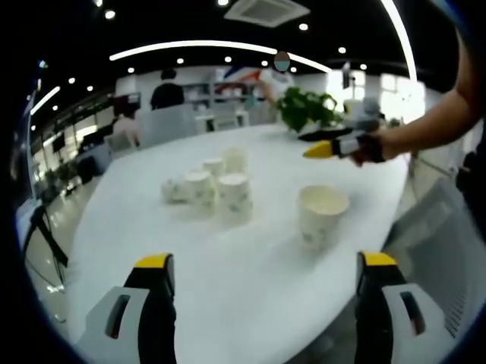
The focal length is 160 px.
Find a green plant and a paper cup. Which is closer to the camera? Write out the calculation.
Green plant: at (301, 108), depth ≈ 70.1 cm
Paper cup: at (201, 192), depth ≈ 28.3 cm
Compare the depths: 28.3 < 70.1
Answer: paper cup
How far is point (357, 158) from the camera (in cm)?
30.4
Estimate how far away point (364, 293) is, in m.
0.063
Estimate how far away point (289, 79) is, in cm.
147.8
